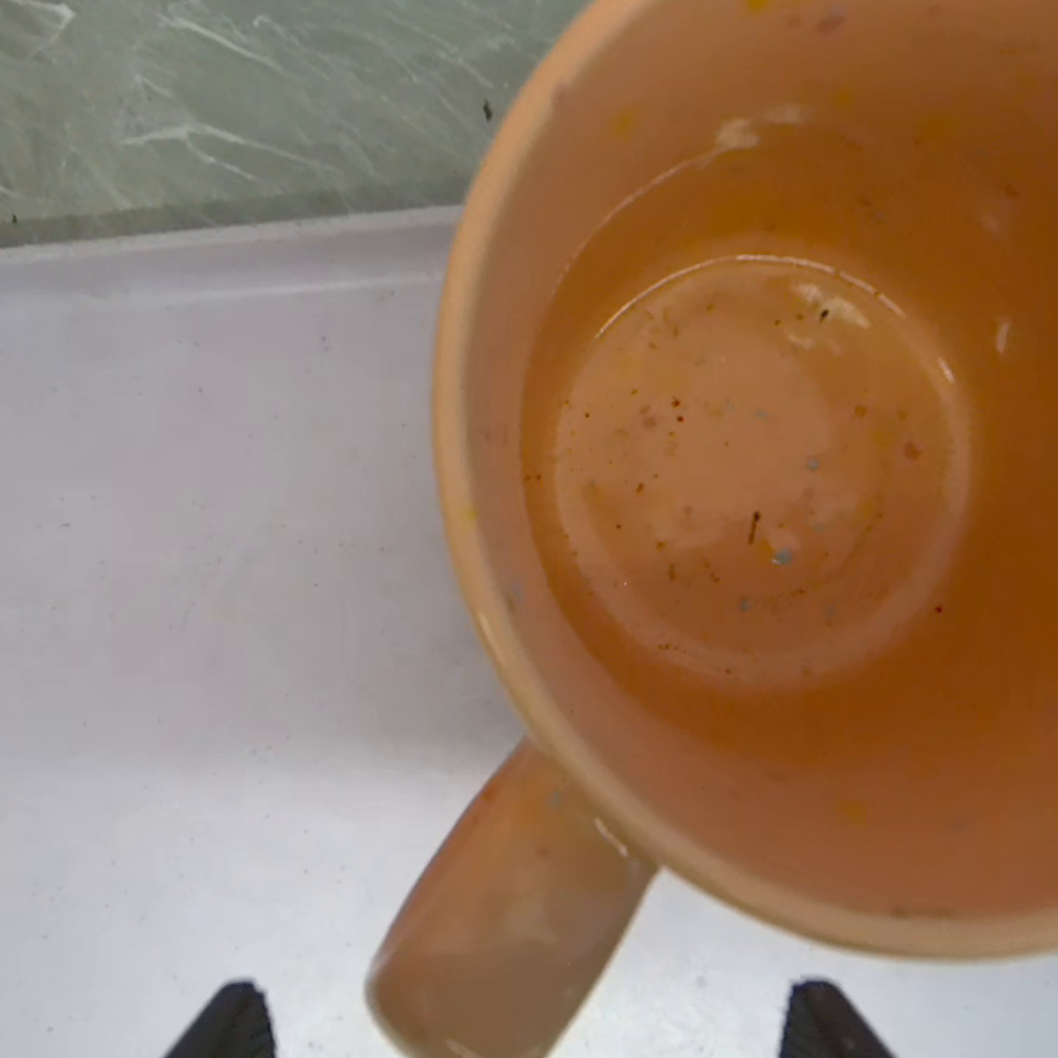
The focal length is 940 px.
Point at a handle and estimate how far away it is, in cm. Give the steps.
Location: (503, 957)
Opposite edges: (424, 872), (595, 986)
Span in the image = sqrt((595 - 424)^2 + (986 - 872)^2) = 206 px
Physical span ≈ 2.0 cm
Distance from the camera = focal length * physical span / span in the image = 940 * 2.0 / 206 = 9.1 cm
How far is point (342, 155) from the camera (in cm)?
18.6
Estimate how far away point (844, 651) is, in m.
0.163
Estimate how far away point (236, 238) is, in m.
0.173
